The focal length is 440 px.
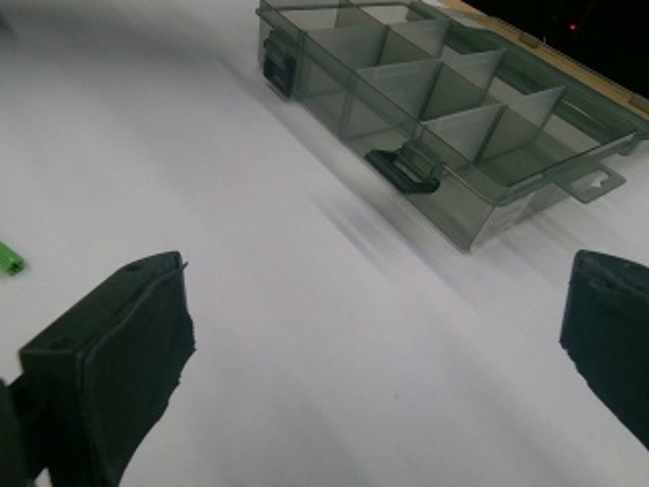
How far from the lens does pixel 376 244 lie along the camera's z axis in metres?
0.202

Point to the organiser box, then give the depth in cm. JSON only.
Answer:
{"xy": [475, 122], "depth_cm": 22.4}

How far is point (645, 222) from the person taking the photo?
254 mm

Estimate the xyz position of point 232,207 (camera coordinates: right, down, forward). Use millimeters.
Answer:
(-42, -16, 201)

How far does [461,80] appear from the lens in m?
0.246

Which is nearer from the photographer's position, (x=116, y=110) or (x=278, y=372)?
(x=278, y=372)

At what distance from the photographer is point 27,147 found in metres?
0.204

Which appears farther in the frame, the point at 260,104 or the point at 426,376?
the point at 260,104

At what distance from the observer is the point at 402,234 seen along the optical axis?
21.0 centimetres

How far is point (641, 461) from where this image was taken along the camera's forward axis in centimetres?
15.2

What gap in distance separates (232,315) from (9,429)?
0.111 m

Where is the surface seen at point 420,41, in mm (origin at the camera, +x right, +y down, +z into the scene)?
(67, -141, 305)

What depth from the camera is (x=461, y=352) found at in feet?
0.558

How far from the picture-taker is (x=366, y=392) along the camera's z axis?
0.152 metres

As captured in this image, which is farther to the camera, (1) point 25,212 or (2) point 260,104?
(2) point 260,104

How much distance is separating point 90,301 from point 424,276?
0.146 meters

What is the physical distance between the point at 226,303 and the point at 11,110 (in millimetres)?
155
